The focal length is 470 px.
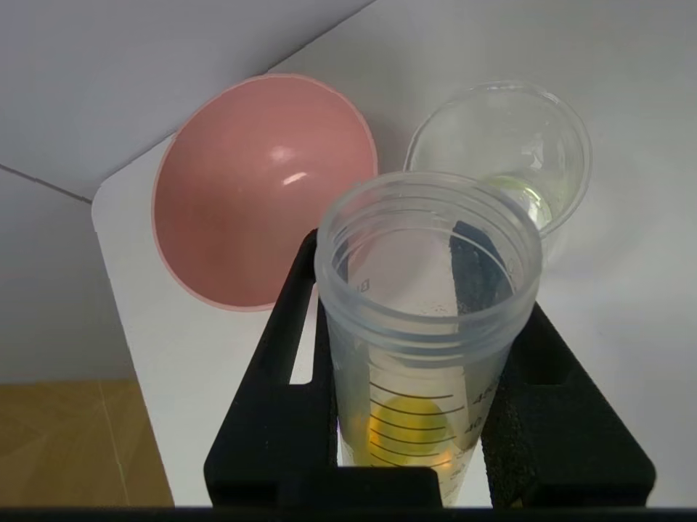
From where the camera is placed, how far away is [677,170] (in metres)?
0.28

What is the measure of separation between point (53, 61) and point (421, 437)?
0.34m

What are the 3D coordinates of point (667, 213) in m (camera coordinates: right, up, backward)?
(0.195, 0.029, -0.281)

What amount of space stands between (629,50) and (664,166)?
0.09 m

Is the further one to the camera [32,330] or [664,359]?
[32,330]

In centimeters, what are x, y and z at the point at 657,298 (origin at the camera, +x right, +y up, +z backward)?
(18.4, -2.2, -27.4)

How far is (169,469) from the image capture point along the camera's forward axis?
35.0 centimetres

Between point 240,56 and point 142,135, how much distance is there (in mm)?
109

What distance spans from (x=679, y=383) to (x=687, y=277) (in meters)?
0.06

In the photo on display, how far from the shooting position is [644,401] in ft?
0.87

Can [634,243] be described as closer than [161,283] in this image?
Yes

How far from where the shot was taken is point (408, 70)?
35.5cm

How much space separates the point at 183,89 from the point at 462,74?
219 mm

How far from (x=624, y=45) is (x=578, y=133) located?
0.17 m

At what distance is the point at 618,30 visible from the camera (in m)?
0.31

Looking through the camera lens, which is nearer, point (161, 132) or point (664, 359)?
point (664, 359)

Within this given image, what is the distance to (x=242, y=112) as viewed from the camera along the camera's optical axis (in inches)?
12.47

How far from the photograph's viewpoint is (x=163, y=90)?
36.7 centimetres

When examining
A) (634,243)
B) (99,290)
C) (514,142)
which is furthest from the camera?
(99,290)

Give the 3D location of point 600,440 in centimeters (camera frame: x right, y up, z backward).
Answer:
(3.7, -2.6, -6.7)

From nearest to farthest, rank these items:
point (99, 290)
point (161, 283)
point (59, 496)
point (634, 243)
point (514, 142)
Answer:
point (514, 142), point (634, 243), point (161, 283), point (99, 290), point (59, 496)

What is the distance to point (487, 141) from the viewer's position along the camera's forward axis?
248mm

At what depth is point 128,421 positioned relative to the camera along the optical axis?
1.26 m
